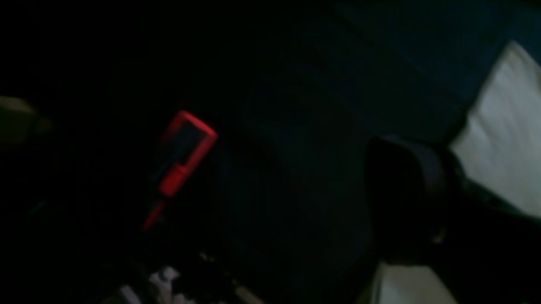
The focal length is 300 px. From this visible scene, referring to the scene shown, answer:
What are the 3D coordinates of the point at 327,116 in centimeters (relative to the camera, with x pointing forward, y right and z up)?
(24.9, 4.6, 2.8)

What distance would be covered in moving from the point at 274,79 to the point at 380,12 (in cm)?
13.3

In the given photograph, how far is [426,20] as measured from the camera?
1.007 ft

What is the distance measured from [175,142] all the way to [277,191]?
0.080 metres

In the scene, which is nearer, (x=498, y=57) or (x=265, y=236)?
(x=265, y=236)

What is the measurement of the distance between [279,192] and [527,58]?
307mm

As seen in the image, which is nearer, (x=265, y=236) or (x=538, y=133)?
(x=265, y=236)

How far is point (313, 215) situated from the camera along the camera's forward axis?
223 millimetres

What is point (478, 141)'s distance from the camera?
28.0 cm

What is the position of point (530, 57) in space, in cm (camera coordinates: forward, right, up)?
(32.7, 27.0, 9.8)

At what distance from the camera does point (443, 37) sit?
0.306 meters

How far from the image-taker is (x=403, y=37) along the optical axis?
0.962 ft

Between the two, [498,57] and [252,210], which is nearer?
[252,210]

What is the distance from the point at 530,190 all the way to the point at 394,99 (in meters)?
0.152

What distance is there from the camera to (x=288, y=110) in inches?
9.53

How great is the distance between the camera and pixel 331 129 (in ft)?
0.810

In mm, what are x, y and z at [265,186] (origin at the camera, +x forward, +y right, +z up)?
(220, -4, -25)

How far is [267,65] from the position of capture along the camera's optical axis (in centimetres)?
24.9

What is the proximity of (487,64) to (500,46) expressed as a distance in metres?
0.032

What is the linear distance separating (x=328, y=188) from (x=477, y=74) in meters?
0.200

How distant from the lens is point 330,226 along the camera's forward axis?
224mm
